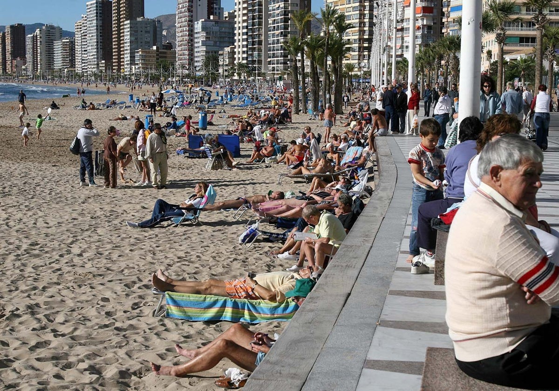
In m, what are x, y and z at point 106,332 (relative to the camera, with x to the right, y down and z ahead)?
(-1.47, 1.16, 5.72)

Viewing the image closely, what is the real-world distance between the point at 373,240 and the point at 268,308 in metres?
1.64

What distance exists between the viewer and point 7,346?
5.35 m

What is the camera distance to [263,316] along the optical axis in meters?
5.79

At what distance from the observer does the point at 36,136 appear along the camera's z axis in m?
27.8

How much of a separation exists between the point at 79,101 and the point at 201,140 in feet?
185

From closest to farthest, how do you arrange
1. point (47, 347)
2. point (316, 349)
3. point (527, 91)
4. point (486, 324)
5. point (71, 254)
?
point (486, 324)
point (316, 349)
point (47, 347)
point (71, 254)
point (527, 91)

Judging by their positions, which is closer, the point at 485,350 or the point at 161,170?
the point at 485,350

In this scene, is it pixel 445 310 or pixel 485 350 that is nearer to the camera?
pixel 485 350

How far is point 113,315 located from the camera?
6160 millimetres

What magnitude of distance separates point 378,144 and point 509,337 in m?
14.1

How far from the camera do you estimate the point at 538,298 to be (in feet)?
8.62

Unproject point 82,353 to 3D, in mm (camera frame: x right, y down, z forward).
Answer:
(-1519, 1217, 5207)

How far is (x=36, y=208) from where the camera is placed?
39.6 feet

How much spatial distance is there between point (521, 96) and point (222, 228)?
23.6ft

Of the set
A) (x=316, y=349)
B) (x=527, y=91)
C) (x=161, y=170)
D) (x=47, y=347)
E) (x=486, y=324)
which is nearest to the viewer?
(x=486, y=324)

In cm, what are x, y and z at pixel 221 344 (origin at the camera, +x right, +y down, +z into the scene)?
(-40, 102, 464)

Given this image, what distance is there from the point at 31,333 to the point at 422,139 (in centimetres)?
381

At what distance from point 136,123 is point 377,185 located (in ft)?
22.5

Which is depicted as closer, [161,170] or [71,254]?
[71,254]

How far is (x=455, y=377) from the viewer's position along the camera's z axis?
9.45ft

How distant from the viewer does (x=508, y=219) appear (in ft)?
8.20

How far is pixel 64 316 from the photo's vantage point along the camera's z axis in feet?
20.1
